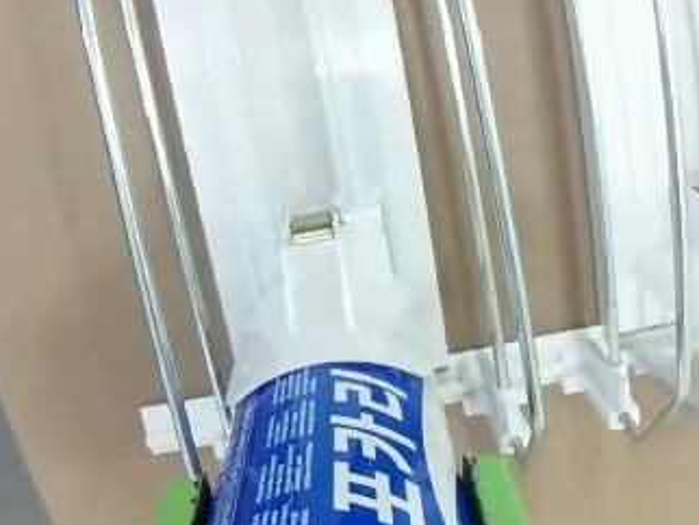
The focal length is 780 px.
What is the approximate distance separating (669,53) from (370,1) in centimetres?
8.9

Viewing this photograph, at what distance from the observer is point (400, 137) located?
221 millimetres

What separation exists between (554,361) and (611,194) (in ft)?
0.185

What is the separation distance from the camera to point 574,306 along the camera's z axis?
0.789ft

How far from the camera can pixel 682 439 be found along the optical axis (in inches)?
10.18

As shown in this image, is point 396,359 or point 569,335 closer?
point 396,359

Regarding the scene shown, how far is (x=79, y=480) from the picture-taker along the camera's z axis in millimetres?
253

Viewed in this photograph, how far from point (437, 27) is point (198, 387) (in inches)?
5.21

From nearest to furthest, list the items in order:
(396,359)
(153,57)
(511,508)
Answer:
(511,508) → (396,359) → (153,57)

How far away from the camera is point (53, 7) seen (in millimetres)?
211

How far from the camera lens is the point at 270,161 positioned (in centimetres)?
22.1

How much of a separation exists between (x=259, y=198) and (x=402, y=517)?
13.1 centimetres

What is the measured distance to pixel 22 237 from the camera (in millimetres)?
229

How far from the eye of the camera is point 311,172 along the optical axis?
222 mm

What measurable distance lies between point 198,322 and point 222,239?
28mm

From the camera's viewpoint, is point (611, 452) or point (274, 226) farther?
point (611, 452)

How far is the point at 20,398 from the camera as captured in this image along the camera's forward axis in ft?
0.798

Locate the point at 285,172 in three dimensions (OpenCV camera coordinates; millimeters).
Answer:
(-18, -26, 222)

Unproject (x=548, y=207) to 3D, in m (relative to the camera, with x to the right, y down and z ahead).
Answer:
(0.060, -0.017, 0.231)

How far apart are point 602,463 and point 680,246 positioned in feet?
0.285

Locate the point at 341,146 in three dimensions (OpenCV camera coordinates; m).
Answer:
(-0.002, -0.033, 0.220)

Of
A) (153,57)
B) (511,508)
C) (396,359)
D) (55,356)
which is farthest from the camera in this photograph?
(55,356)

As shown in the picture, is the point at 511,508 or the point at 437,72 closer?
the point at 511,508
